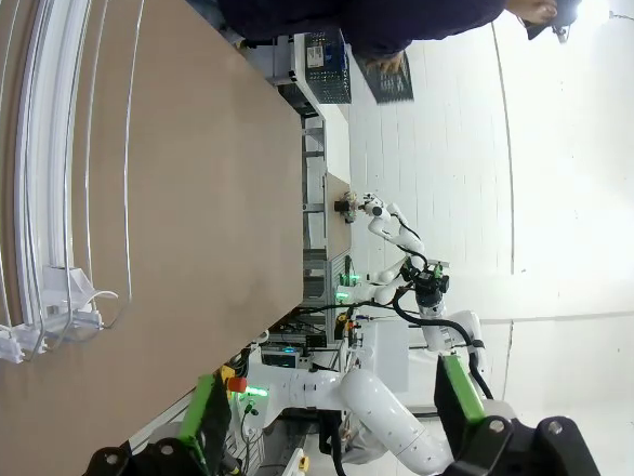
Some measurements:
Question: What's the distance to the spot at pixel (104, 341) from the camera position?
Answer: about 0.37 m

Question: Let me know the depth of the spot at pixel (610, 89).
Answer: about 3.87 m

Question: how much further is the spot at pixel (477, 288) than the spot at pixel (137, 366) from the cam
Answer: about 3.86 m

